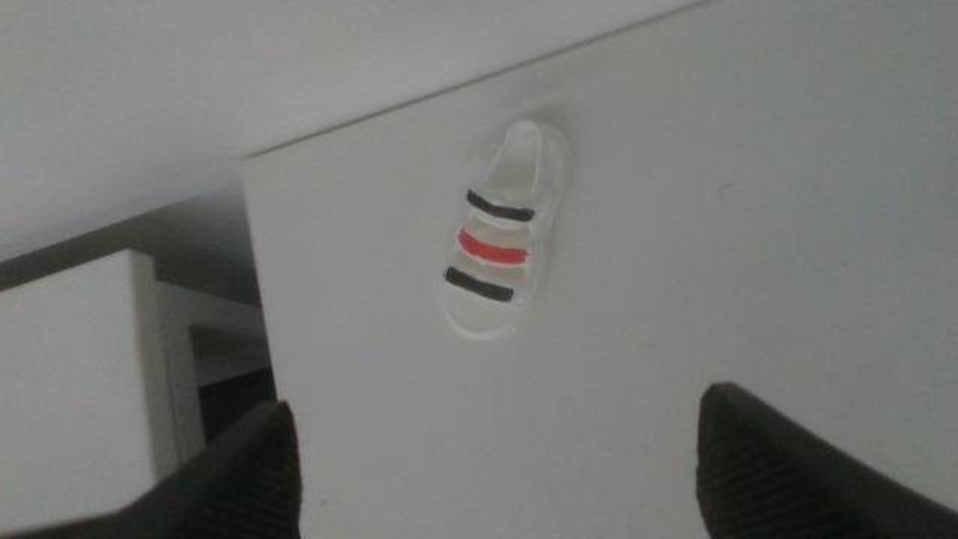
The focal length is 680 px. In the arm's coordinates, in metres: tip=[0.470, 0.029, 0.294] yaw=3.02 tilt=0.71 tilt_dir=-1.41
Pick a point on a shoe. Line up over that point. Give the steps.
Shoe: pixel (497, 247)
Spot straight below the gripper: (614, 458)
Error right in the image ≈ -0.048 m
Error up in the image ≈ 0.111 m
Image right, in the arm's axes = (cos(yaw), sin(yaw)) = (cos(3.02), sin(3.02)) = (-0.993, 0.121)
Image up, in the arm's axes = (-sin(yaw), cos(yaw)) = (-0.121, -0.993)
Move = error right × image right + error up × image up = -0.048 × (-0.993, 0.121) + 0.111 × (-0.121, -0.993) = (0.034, -0.116) m
Target = tip + move = (0.470, 0.029) + (0.034, -0.116) = (0.504, -0.087) m
Length of the move = √(0.034² + (-0.116)²) = 0.121 m
Lined up already (within 0.02 m)? 0.121 ≥ 0.02, so no
